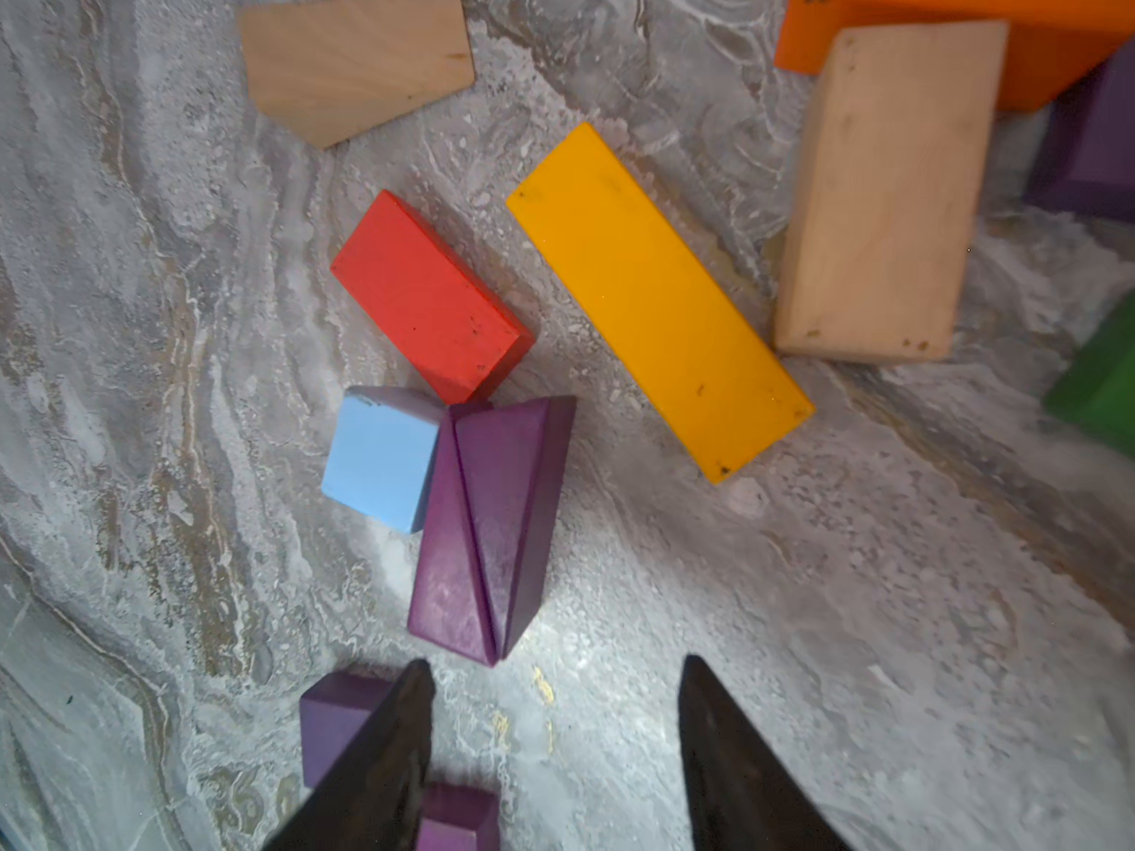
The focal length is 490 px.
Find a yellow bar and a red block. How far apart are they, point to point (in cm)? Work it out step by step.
Yellow bar: at (718, 385), depth ≈ 11.9 cm
Red block: at (458, 334), depth ≈ 13.8 cm
Gap in the image plane ≈ 6.9 cm
Depth gap = 13.8 - 11.9 = 1.9 cm
Distance = √(gap in the image plane² + depth gap²) = √(6.9² + 1.9²) = 7.2 cm
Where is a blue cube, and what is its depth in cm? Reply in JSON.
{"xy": [376, 479], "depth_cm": 13.2}
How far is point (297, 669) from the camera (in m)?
0.179
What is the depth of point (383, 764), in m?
0.070
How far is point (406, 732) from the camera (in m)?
0.080
